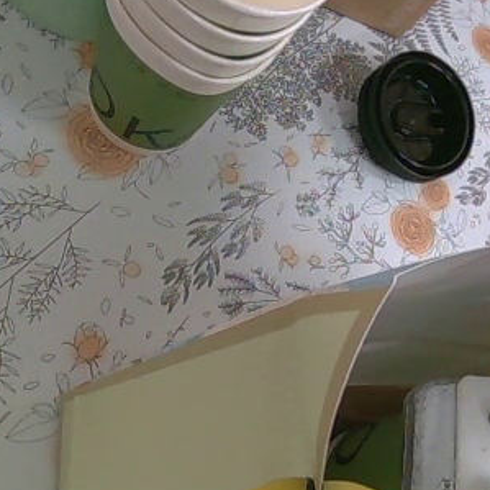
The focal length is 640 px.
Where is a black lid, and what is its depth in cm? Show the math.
Pixel: (415, 105)
Opposite edges: (388, 62), (444, 174)
Apparent size = √((444 − 388)² + (174 − 62)²) = 125 px
Actual size ≈ 8.6 cm
Depth = focal length × actual size ÷ apparent size = 640 × 8.6 ÷ 125 = 44.0 cm
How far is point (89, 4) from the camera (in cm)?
34.4
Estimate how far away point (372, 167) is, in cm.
45.9
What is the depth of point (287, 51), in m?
0.45
